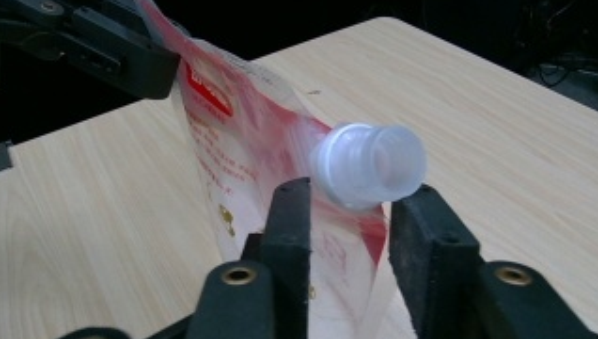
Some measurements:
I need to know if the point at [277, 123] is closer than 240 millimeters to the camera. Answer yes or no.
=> Yes
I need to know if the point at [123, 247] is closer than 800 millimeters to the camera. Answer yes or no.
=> Yes
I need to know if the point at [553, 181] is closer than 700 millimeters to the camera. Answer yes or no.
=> Yes
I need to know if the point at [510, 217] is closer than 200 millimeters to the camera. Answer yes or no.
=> No
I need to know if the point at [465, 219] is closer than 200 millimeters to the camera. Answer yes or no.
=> No
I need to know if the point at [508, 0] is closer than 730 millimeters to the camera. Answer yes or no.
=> No
